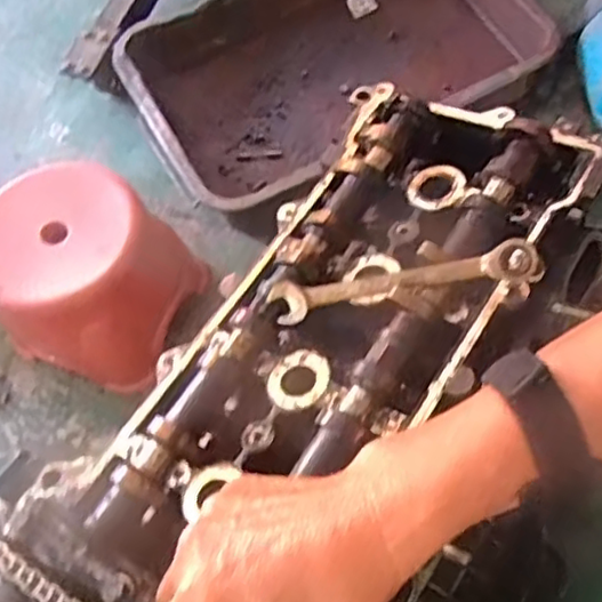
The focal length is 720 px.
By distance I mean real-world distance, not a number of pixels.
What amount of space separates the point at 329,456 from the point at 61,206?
66.5 centimetres

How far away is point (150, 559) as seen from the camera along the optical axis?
0.415 metres

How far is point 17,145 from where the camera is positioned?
1.365m

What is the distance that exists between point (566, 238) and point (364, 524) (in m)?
0.286

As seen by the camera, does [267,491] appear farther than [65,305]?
No

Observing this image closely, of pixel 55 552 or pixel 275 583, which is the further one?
pixel 55 552

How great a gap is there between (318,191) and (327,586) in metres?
0.328

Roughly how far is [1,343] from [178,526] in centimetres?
78.6

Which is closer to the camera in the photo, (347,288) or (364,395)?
(364,395)

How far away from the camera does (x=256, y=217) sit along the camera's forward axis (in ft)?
3.685

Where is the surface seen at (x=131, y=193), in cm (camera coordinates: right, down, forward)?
(-22.0, -13.8, 100.4)

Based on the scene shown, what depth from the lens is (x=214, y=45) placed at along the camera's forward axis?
1.338 meters

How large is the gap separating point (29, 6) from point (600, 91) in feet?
3.434

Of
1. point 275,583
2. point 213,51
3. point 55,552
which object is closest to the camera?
point 275,583

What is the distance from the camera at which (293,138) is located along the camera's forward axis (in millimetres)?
1397

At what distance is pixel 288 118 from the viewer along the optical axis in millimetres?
1393

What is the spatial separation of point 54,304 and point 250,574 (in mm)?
746

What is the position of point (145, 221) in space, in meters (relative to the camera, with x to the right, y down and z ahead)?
(-0.206, -0.103, 1.015)

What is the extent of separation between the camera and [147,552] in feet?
1.367

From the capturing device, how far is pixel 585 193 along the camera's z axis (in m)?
0.474

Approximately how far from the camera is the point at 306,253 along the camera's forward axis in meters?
0.487

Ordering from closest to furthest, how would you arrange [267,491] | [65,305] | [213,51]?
[267,491] < [65,305] < [213,51]

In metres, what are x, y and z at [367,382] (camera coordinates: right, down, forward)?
(0.040, 0.049, 0.419)
